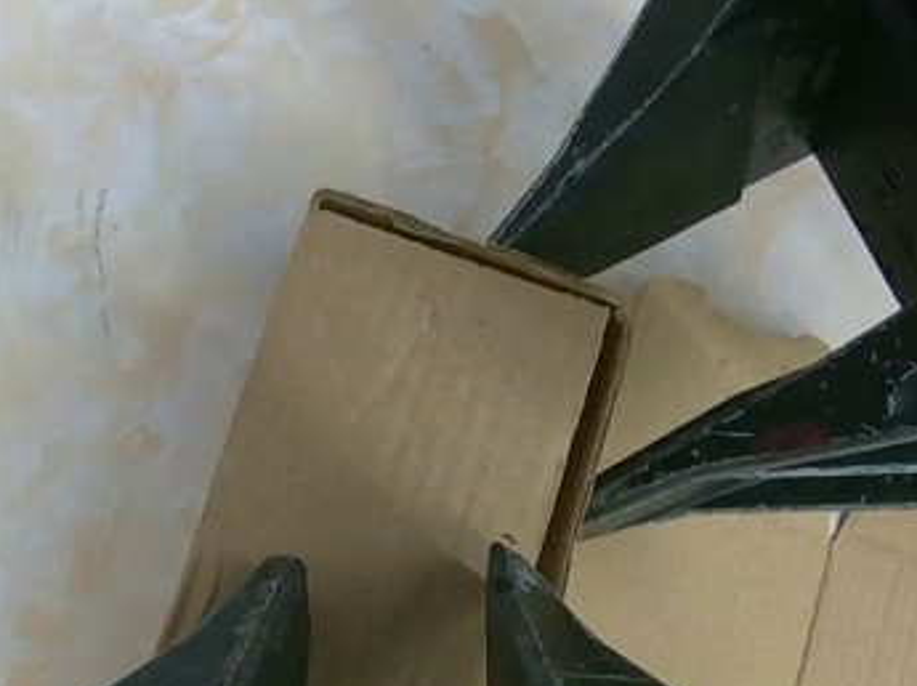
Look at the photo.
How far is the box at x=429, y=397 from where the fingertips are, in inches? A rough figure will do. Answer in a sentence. The separation between the fingertips and the box at x=429, y=397 measures 1 in.
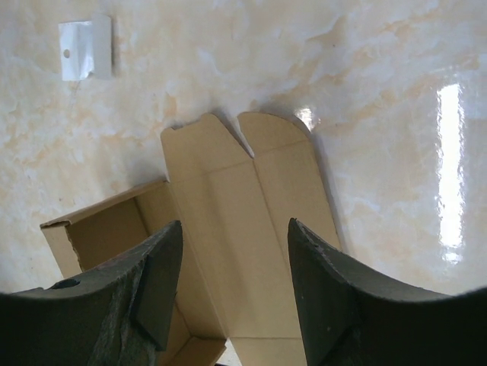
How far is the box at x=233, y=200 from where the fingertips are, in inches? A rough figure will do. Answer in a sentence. The separation between the fingertips and the box at x=233, y=200 measures 4 in.
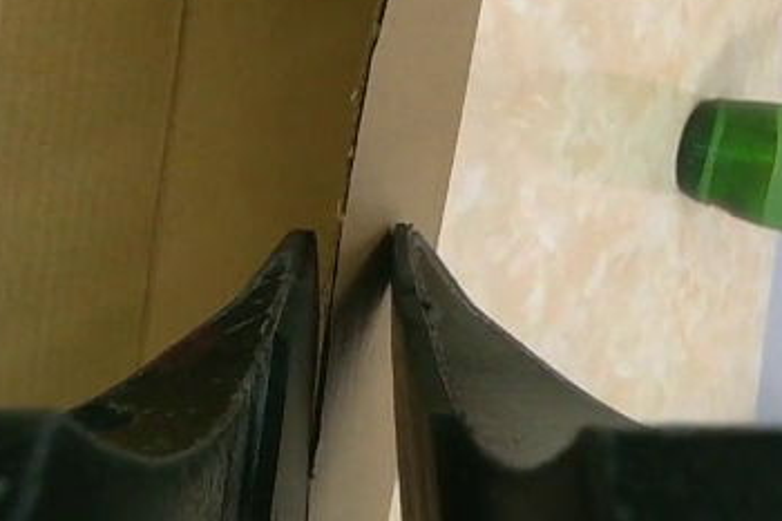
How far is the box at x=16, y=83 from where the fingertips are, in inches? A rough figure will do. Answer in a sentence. The separation between the fingertips and the box at x=16, y=83 measures 4 in.
